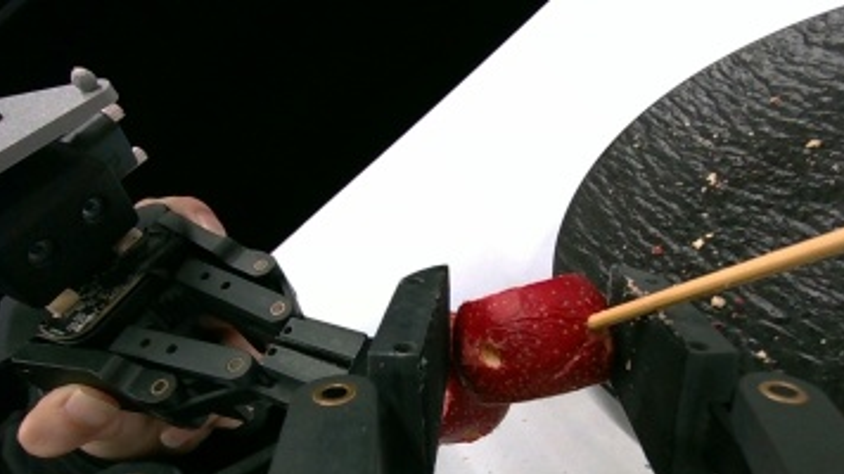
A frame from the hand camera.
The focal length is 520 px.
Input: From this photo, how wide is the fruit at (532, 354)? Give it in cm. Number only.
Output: 2.4
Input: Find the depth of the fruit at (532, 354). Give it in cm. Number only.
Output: 8.9
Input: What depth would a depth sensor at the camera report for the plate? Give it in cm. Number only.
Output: 20.1
